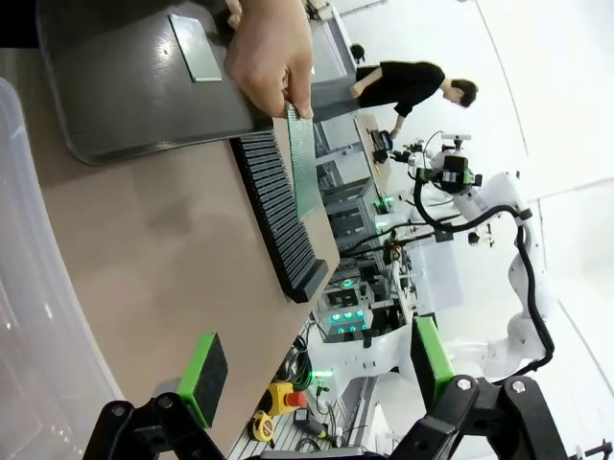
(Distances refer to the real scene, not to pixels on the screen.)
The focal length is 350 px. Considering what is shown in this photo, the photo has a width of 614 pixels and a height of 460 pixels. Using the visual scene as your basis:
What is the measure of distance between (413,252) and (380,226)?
40.7 centimetres

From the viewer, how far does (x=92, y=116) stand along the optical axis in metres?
0.340

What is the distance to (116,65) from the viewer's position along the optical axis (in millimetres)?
374

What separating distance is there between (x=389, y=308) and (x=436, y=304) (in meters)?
0.591

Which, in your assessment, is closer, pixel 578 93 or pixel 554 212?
pixel 578 93

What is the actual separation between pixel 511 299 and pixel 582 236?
4.572 feet

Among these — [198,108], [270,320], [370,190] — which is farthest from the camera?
[370,190]

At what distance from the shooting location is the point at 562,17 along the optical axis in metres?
2.842

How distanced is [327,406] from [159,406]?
41.36 inches

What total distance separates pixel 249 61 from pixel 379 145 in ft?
8.191

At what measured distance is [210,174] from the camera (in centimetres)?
57.7

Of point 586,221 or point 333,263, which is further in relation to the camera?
point 586,221

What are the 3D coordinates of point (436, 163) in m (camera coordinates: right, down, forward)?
(0.314, -0.175, 0.793)

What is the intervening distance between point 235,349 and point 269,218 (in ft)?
0.906

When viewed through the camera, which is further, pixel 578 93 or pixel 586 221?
pixel 586 221

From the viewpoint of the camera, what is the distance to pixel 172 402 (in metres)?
0.093

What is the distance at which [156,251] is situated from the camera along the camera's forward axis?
1.398 ft

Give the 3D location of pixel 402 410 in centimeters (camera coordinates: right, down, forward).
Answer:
(95.0, 175.9, 308.9)

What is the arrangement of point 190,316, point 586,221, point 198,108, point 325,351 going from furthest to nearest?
1. point 586,221
2. point 325,351
3. point 198,108
4. point 190,316

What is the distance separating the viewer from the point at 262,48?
314 millimetres

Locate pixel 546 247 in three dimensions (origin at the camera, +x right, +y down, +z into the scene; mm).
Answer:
(3273, 172, 3982)

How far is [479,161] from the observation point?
389.7cm

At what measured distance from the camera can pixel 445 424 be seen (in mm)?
77
